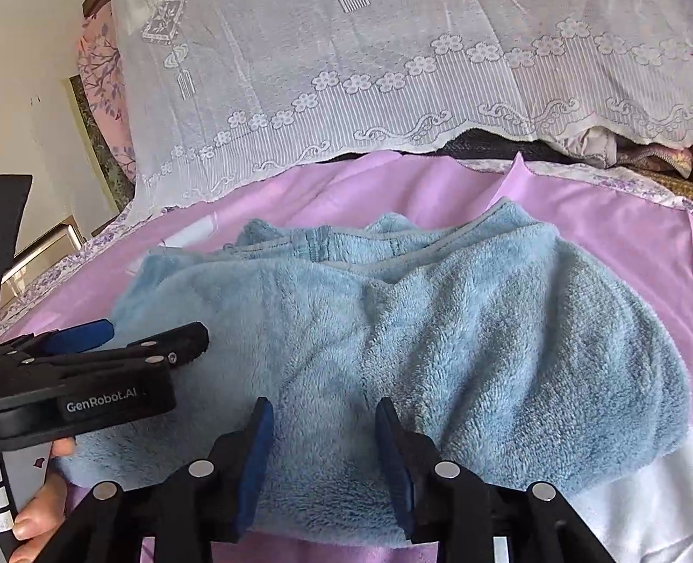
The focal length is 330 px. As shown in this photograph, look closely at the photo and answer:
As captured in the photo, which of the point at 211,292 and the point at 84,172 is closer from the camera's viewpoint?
the point at 211,292

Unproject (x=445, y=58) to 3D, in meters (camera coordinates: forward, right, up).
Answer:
(0.438, 0.165, 0.371)

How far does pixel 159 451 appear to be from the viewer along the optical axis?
118 mm

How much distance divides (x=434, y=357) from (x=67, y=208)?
1666 mm

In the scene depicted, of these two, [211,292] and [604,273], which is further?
[211,292]

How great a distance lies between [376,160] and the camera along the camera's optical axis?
1.593 ft

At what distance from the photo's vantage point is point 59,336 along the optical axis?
0.503ft

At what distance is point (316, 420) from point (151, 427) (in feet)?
0.264

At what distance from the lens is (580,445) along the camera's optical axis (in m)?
0.089

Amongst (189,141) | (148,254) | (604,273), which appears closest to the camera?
(604,273)

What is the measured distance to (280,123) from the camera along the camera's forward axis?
602 millimetres

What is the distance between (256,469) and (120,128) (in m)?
1.546

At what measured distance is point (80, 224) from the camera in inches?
45.69

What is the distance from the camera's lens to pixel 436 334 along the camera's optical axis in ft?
0.463

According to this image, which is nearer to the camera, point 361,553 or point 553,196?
point 361,553

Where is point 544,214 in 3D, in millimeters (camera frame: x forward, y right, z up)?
(290, 201, 74)

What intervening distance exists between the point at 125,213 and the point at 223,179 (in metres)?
0.399

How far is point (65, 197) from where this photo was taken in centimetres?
107.4

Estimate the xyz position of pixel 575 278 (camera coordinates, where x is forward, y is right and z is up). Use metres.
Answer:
(0.140, 0.117, 0.006)

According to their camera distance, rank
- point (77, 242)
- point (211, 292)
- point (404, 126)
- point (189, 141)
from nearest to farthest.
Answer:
point (211, 292), point (404, 126), point (189, 141), point (77, 242)

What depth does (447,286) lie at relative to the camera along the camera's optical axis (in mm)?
161

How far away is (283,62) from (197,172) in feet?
1.111

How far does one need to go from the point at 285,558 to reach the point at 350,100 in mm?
627
